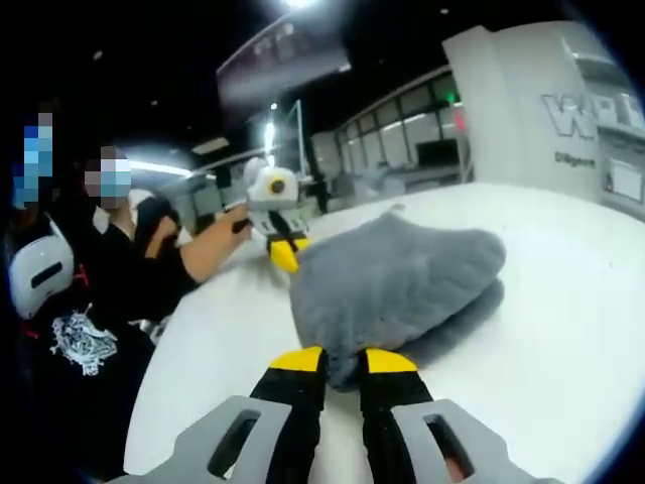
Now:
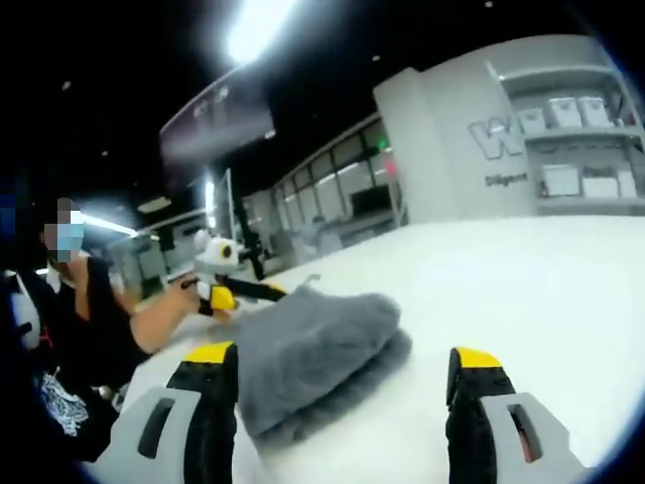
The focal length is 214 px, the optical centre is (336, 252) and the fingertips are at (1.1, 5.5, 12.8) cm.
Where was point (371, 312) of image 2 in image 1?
[481, 249]
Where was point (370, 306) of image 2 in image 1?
[480, 243]
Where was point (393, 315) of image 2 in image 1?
[502, 258]
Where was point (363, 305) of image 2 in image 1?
[472, 240]
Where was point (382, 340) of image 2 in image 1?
[484, 284]
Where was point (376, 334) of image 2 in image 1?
[482, 276]
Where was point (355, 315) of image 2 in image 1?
[463, 250]
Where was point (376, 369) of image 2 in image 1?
[470, 314]
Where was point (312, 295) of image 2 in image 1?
[403, 224]
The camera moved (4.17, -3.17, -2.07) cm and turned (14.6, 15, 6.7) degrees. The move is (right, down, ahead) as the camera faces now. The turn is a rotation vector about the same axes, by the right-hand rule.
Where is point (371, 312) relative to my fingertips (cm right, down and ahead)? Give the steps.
Match in image 1: (481, 249)
Lens distortion: too large to triangulate
Estimated depth ≈ 16.9 cm
Right of the camera ≈ 2.9 cm
Down from the camera ≈ 4.9 cm
From the fingertips = (right, down, depth) − fingertips = (2.9, 4.9, 16.9) − (1.1, 5.5, 12.8) = (1.8, -0.6, 4.1) cm
Between the fingers? no
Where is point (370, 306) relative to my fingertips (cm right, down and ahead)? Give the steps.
Match in image 1: (480, 243)
Lens distortion: too large to triangulate
Estimated depth ≈ 17.3 cm
Right of the camera = (x − centre x) × depth ÷ focal length = (370 − 336) × 17.3 ÷ 214 = 2.7 cm
Down from the camera = (y − centre y) × depth ÷ focal length = (306 − 252) × 17.3 ÷ 214 = 4.4 cm
From the fingertips = (right, down, depth) − fingertips = (2.7, 4.4, 17.3) − (1.1, 5.5, 12.8) = (1.6, -1.1, 4.5) cm
Between the fingers? no
